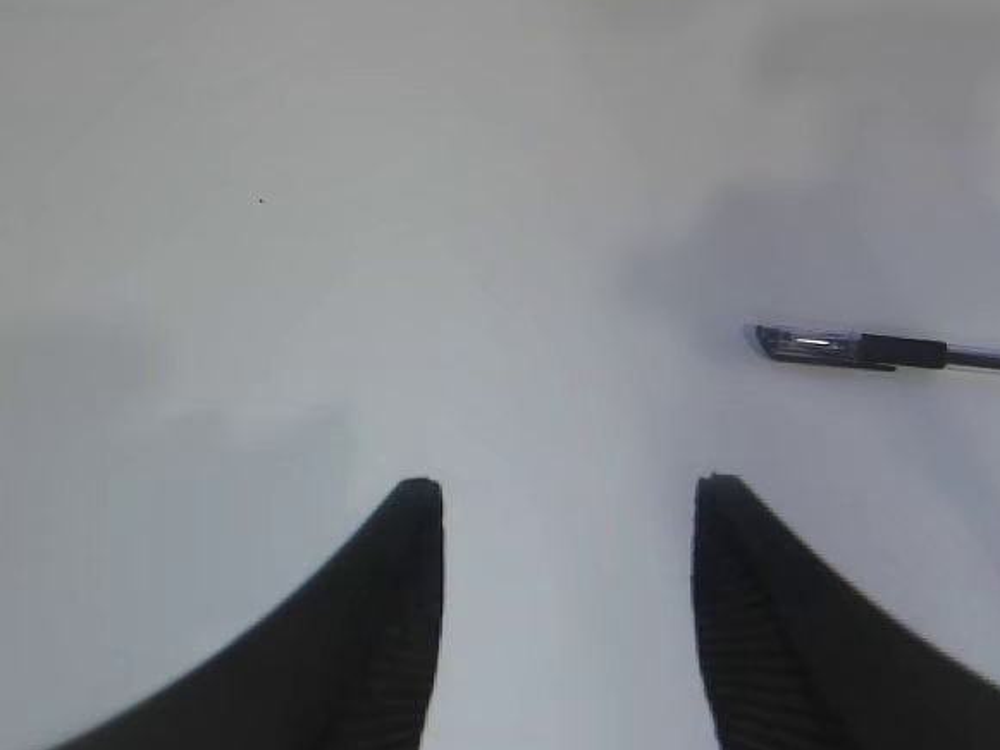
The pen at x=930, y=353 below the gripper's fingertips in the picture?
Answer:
no
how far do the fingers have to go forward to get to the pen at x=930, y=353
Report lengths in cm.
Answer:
18.8
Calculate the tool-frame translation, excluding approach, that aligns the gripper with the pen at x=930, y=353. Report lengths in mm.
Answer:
right 136, then down 54
